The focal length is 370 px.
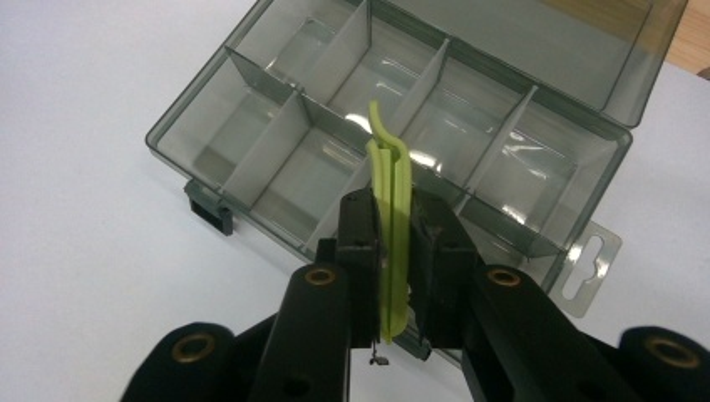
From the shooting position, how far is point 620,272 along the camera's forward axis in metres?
0.192

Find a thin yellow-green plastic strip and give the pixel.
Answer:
[389, 159]

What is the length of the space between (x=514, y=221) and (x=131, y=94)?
0.238 m

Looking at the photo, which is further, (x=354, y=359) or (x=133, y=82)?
(x=133, y=82)

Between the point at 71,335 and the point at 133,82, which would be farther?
the point at 133,82

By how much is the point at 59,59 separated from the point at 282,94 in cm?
16.6

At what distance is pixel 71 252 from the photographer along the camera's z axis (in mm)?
212

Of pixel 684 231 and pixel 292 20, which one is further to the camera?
pixel 292 20

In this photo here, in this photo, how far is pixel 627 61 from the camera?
0.701 ft

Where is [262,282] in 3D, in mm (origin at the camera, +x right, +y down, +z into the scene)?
(-51, 45, 201)

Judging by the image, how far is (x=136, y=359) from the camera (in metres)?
0.197

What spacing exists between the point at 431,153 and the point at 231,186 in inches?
4.41

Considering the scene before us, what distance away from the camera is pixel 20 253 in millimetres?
214

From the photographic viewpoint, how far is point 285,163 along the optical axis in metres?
0.215

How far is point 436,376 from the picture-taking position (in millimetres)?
185

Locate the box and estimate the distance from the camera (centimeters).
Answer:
(185, 118), 19.0 centimeters

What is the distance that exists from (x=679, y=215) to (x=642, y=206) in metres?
0.019

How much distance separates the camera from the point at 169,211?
21.3 centimetres

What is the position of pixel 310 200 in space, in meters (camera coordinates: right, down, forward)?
(-0.025, 0.000, 0.210)
